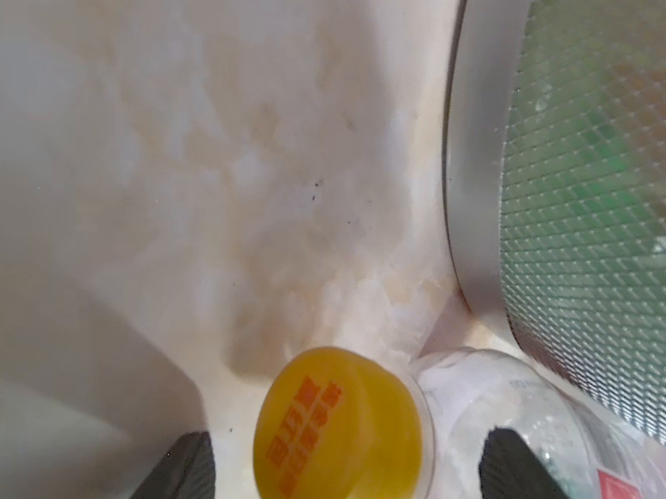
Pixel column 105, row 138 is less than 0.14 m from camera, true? Yes
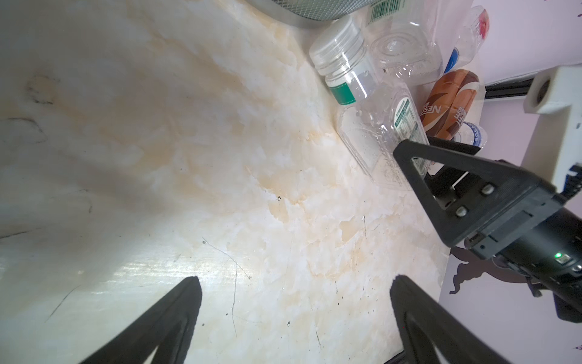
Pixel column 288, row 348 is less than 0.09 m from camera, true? No
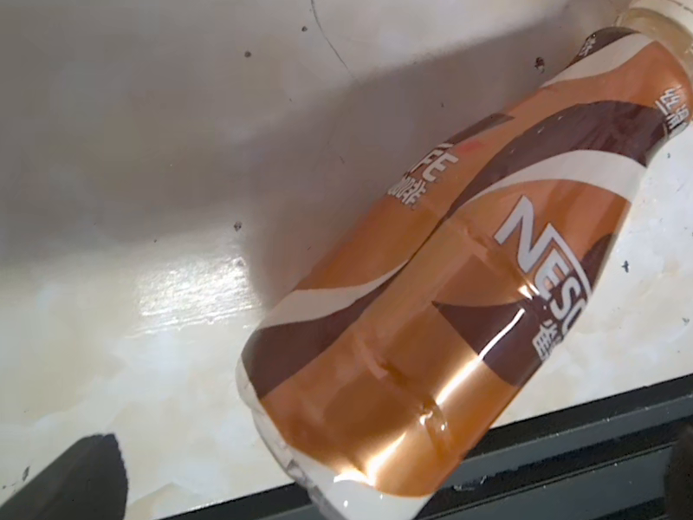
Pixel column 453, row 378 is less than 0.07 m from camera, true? No
